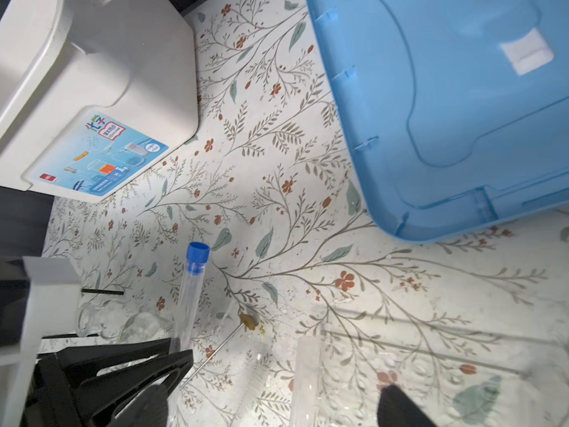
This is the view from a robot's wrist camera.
<question>If the lid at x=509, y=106 stays put and the test tube is nudged sideways toward it, is the test tube nudged right or left?</question>
<answer>right</answer>
<question>Always grabbing the rightmost remaining item in view, which of the test tube or the lid gets picked second?</question>
<answer>the test tube</answer>
<question>For a loop over y counting down from height-1 in top-left-origin pixel coordinates, which is reached first, the lid or the test tube?</question>
<answer>the test tube</answer>
